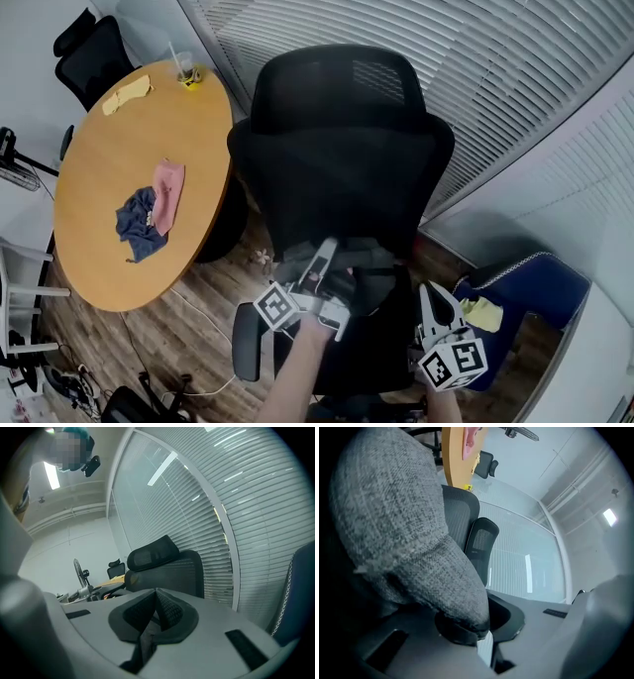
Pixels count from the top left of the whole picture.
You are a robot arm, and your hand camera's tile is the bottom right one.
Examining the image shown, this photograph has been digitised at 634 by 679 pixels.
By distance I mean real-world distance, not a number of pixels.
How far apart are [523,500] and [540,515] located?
419 mm

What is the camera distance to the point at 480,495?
755mm

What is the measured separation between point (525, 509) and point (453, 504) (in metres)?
1.169

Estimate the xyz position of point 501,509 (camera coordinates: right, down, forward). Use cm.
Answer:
(27.5, -48.1, 74.6)

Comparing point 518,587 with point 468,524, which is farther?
point 518,587

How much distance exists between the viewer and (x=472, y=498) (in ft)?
0.852

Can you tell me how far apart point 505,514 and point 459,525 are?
2.244ft

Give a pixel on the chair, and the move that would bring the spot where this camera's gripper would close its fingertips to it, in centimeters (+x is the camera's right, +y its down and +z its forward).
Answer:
(481, 541), offset (1.4, -10.6, 22.2)

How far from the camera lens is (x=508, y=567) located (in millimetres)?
546

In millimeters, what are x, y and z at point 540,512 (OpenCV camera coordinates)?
(1265, -789, 1096)

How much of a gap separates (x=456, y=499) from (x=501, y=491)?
113.1cm

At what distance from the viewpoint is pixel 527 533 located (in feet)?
2.404

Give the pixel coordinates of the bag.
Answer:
[403,526]

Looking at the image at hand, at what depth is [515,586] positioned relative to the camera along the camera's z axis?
0.510 metres

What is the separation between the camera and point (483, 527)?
30.1cm

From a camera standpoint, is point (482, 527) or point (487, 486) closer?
point (482, 527)

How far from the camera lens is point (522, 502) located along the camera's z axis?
996mm

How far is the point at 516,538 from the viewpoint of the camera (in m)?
0.659

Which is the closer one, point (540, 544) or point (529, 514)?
point (540, 544)
